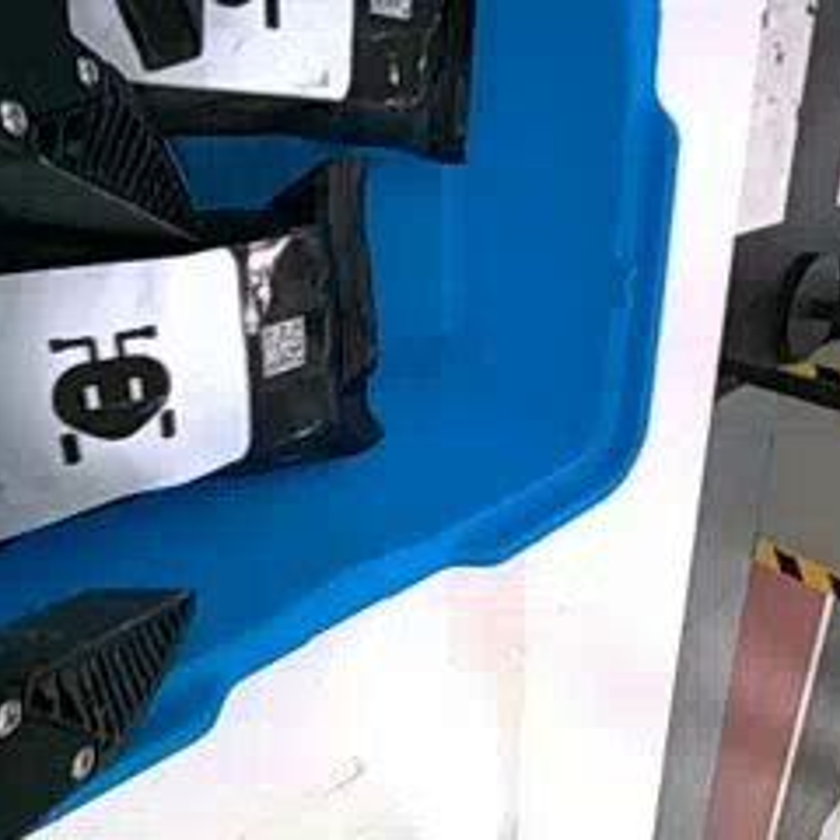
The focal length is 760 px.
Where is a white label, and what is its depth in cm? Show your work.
Location: (85, 358)
Endpoints: (69, 270), (119, 500)
Size in pixels = sqrt((119 - 69)^2 + (500 - 270)^2) = 235 px
Physical size ≈ 5.5 cm
Depth = focal length * physical size / size in pixels = 760 * 5.5 / 235 = 17.8 cm
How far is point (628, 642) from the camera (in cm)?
46.9
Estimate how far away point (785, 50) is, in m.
1.775
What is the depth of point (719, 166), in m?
0.377
